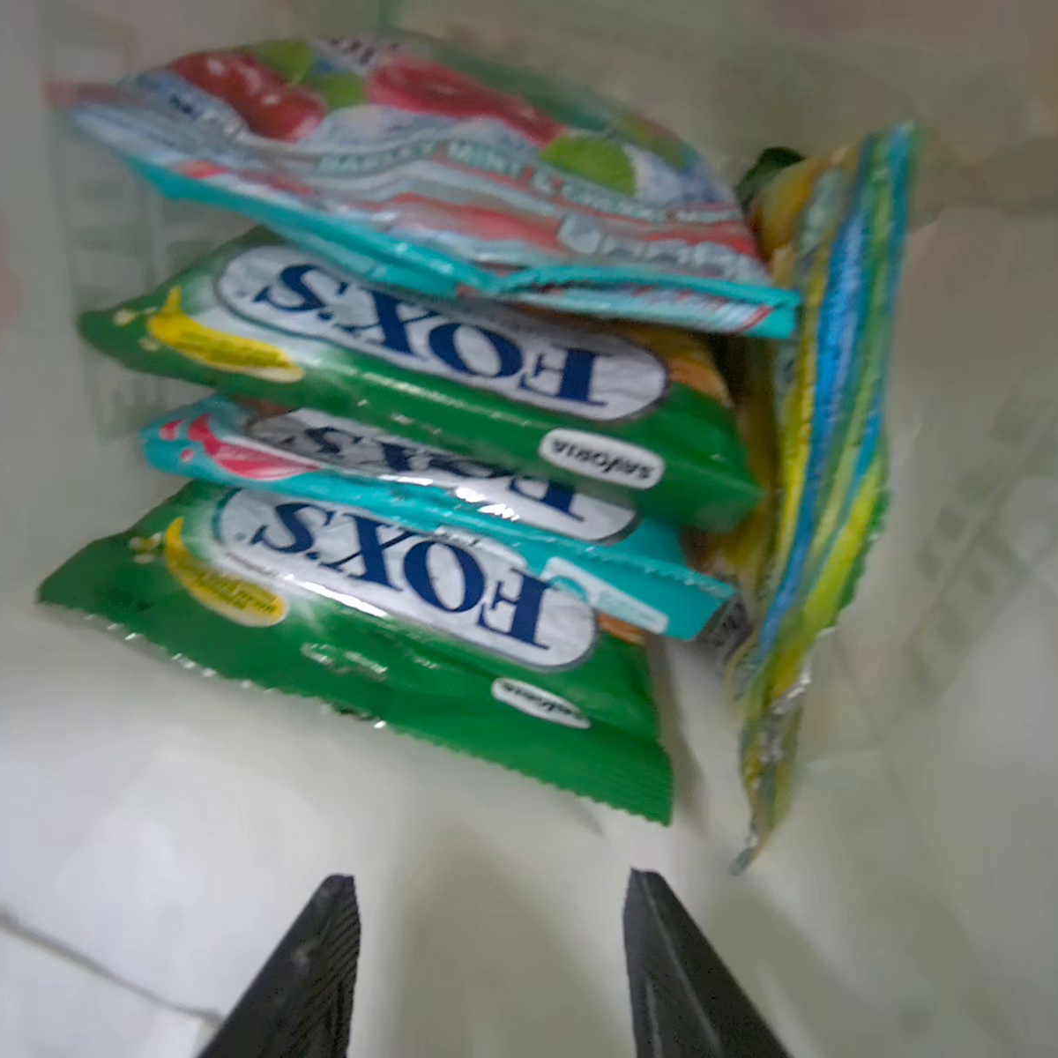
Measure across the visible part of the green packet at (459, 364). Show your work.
True size ≈ 12.4 cm
Edge pixels: (167, 281), (743, 446)
Size in pixels = √((743 − 167)² + (446 − 281)²) = 599 px
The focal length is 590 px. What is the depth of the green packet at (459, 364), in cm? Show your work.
Depth = focal length × true size ÷ size in pixels = 590 × 12.4 ÷ 599 = 12.2 cm
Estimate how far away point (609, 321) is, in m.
0.13
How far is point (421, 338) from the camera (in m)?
0.12
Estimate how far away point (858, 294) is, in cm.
10.0
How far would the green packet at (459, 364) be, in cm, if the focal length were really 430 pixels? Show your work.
Depth = focal length × true size ÷ size in pixels = 430 × 12.4 ÷ 599 = 8.9 cm
